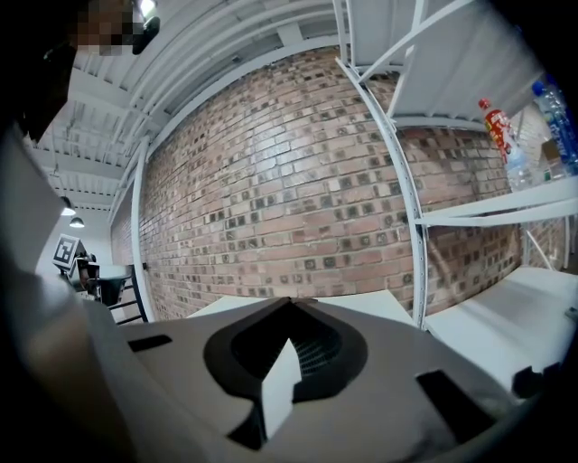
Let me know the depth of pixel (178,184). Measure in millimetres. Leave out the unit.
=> 967
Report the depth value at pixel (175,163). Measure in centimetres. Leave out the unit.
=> 103.1
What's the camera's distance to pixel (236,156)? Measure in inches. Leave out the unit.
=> 29.3
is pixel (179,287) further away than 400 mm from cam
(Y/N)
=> Y
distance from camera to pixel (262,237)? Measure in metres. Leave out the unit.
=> 0.656
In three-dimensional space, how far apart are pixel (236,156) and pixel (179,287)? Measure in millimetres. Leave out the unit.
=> 1123
